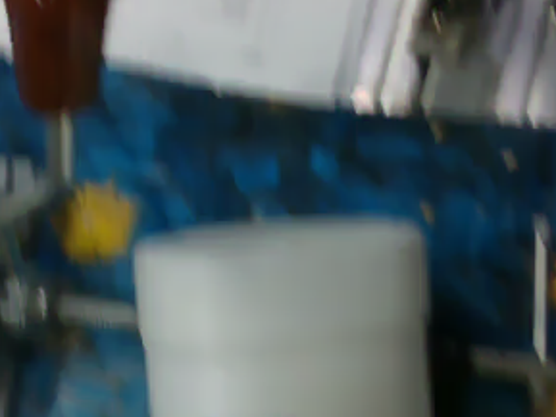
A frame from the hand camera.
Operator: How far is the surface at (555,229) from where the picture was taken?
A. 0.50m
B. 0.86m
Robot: A
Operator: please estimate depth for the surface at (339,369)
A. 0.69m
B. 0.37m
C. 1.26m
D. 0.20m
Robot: B
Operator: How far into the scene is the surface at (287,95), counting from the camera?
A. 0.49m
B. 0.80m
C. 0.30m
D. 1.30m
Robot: A
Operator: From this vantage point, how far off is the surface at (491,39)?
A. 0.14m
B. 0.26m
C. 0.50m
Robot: C
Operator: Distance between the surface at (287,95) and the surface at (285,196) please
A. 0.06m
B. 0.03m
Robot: A
